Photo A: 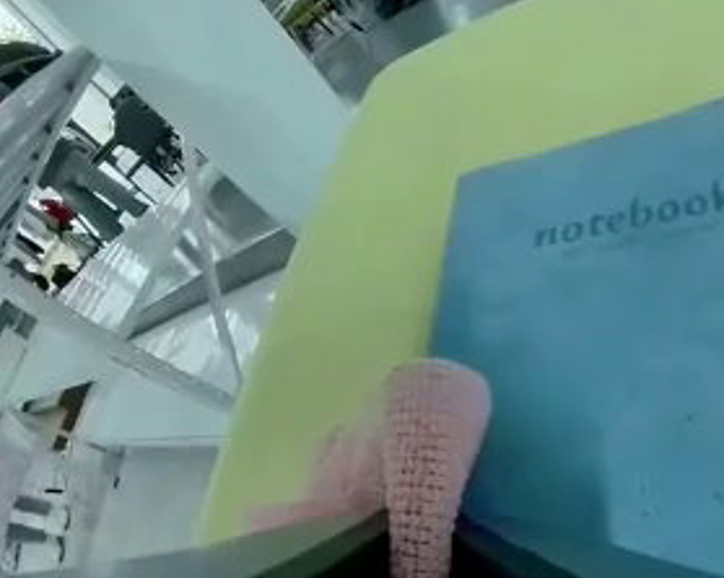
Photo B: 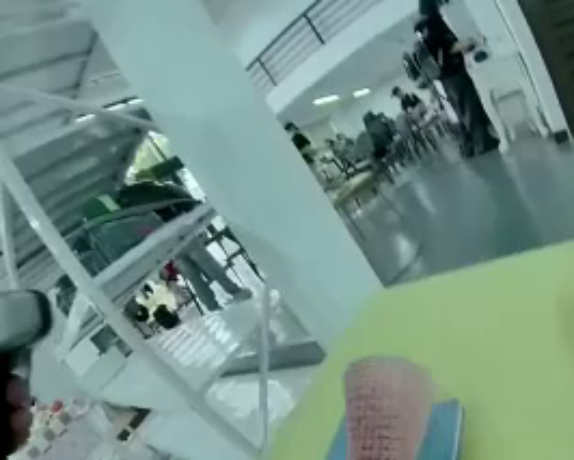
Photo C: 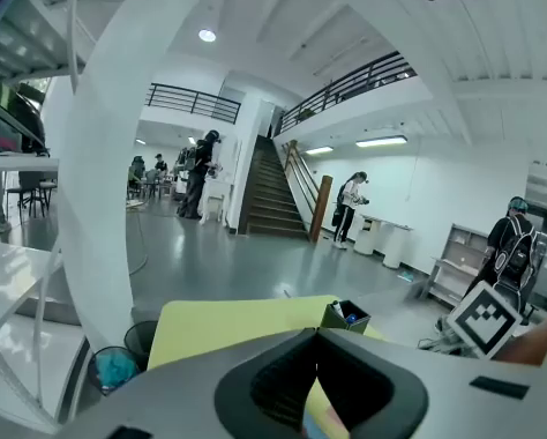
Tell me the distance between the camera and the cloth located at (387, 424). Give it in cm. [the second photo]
~8.1 centimeters
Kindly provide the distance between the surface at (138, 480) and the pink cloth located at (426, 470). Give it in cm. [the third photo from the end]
~205.1 centimeters
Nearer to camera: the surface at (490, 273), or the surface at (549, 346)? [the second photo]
The surface at (549, 346)
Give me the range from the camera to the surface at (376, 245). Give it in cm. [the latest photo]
~299.6 centimeters
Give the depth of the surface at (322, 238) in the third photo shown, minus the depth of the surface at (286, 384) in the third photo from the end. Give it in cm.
330.7 centimeters
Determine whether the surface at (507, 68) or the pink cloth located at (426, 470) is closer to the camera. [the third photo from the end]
The pink cloth located at (426, 470)
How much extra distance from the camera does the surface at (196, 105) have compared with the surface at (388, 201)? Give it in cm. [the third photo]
~217.6 centimeters
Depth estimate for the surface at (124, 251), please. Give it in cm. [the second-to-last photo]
~104.6 centimeters
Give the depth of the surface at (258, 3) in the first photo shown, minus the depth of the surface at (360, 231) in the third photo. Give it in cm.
-227.8 centimeters
